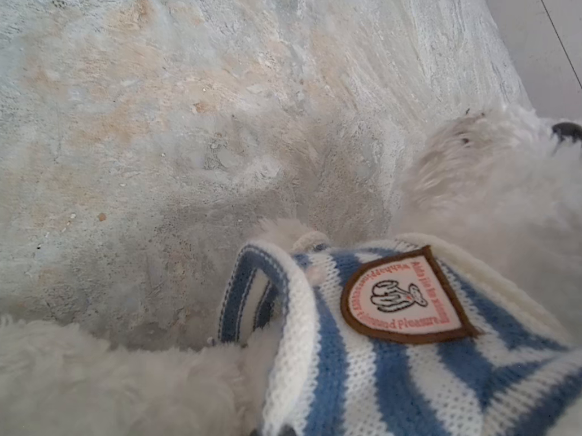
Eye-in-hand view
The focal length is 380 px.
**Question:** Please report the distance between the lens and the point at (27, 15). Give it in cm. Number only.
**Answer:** 18.1

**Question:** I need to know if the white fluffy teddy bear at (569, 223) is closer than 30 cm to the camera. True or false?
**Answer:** true

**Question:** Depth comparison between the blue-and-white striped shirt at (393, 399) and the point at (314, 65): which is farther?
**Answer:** point at (314, 65)

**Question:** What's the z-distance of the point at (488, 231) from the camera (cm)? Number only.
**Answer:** 16.4

